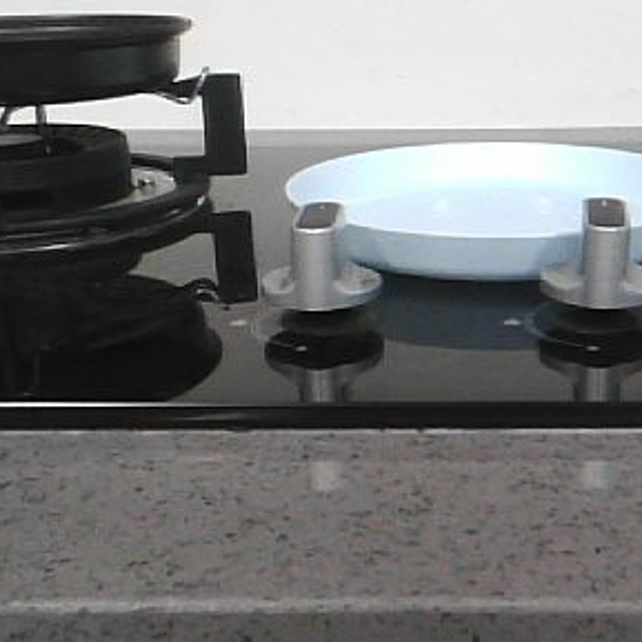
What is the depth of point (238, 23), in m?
0.766
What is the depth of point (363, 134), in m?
0.790
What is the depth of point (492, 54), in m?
0.767
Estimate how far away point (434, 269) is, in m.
0.406
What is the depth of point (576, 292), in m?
0.353
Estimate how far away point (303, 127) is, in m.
0.790
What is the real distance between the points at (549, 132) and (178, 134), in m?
0.269
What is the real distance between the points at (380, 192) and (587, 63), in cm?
29.8
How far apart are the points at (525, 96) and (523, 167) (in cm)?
24.7
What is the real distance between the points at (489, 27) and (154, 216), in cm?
36.5
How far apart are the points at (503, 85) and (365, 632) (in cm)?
61.2
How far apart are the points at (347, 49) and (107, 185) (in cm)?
31.6
